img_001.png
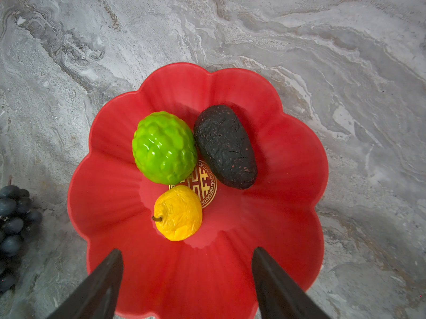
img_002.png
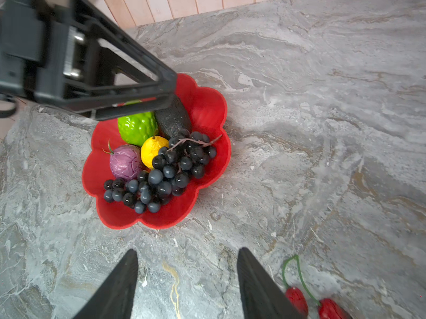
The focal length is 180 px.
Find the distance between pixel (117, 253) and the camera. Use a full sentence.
Pixel (117, 253) lies at roughly 26.1 centimeters from the camera.
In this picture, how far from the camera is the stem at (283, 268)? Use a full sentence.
The stem at (283, 268) is at a depth of 22.2 centimeters.
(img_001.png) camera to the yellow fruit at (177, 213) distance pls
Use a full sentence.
Along the camera's viewing axis, the yellow fruit at (177, 213) is 16.2 centimeters out.
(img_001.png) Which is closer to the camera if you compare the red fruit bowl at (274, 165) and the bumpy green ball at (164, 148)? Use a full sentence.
Comparing the red fruit bowl at (274, 165) with the bumpy green ball at (164, 148), the nearer to the camera is the bumpy green ball.
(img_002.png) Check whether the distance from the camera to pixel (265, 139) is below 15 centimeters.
no
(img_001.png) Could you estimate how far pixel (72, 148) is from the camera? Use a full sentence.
The scene depth at pixel (72, 148) is 23.6 centimeters.
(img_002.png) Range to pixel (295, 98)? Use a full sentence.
Pixel (295, 98) sits 30.5 centimeters from the camera.
